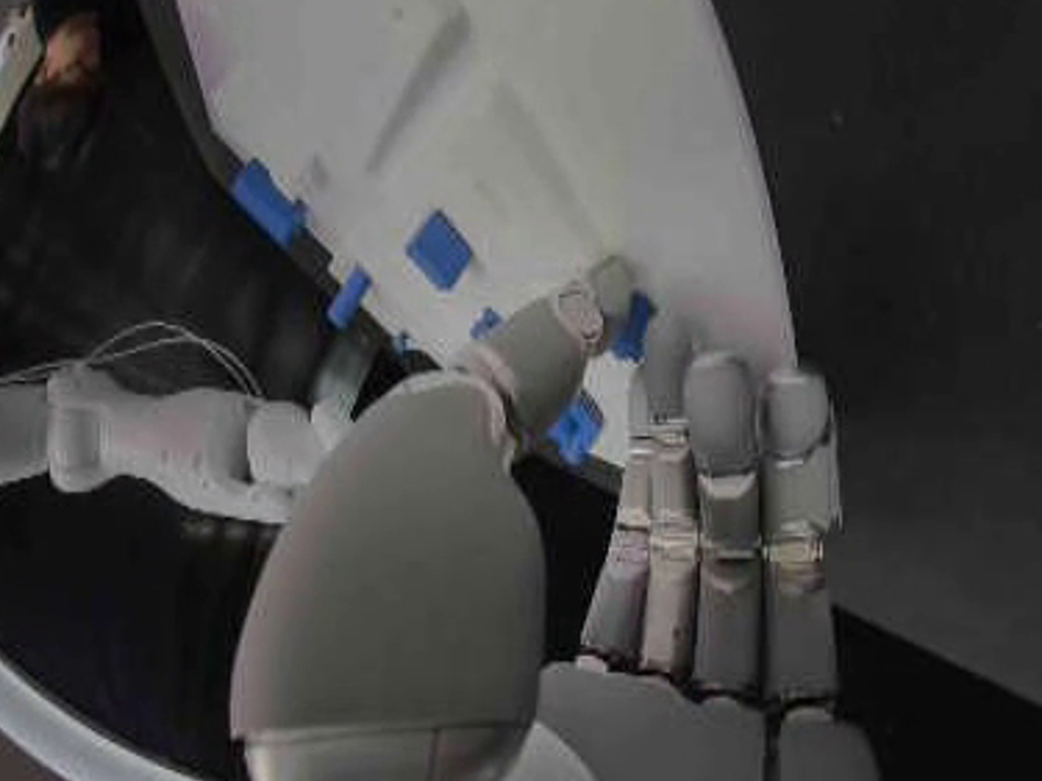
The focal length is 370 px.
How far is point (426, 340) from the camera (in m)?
0.311
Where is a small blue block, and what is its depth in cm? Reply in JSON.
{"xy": [434, 248], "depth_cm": 13.0}
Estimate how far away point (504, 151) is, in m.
0.088
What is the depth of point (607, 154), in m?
0.082
